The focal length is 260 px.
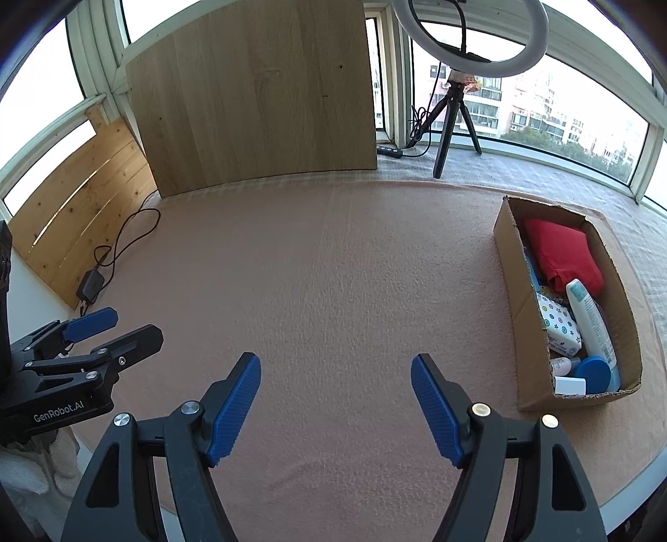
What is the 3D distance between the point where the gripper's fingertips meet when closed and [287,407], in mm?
126

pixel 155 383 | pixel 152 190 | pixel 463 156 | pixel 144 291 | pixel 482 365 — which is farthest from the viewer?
pixel 152 190

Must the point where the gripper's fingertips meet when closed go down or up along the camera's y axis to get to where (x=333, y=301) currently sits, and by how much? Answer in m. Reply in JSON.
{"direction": "up", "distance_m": 0.023}

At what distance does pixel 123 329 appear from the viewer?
299mm

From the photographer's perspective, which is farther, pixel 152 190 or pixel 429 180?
pixel 152 190

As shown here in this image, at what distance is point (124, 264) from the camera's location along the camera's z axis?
1.296 feet

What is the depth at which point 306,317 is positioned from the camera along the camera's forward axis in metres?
0.274

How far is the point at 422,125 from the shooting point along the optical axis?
41.5 centimetres

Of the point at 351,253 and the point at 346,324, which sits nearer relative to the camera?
the point at 346,324

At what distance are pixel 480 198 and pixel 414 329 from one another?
0.275 meters

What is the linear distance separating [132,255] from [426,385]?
56.1cm

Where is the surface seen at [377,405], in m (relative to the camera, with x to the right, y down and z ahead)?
(0.038, 0.104, 0.211)

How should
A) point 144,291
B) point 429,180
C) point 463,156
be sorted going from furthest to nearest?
point 463,156
point 429,180
point 144,291

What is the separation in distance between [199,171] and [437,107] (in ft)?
1.690

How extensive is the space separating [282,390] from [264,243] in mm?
210

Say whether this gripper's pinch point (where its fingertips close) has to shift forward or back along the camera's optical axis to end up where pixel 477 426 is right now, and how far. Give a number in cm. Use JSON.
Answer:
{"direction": "back", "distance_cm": 6.6}

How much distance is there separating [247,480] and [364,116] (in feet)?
1.730

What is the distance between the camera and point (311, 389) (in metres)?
0.228

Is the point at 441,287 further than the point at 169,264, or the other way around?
the point at 169,264

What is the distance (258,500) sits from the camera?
166mm

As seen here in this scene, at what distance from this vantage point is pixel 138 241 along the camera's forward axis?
0.432 meters

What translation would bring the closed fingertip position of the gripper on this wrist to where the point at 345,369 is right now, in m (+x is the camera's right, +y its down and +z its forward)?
(0.009, 0.040, 0.106)

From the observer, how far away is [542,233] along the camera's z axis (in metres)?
0.242

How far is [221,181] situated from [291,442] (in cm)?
51.9

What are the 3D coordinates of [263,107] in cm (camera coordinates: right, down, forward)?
(-13.1, -33.2, 37.1)

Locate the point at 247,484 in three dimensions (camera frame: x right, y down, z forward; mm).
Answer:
(-80, 180, 176)

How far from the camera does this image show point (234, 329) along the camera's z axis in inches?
10.91
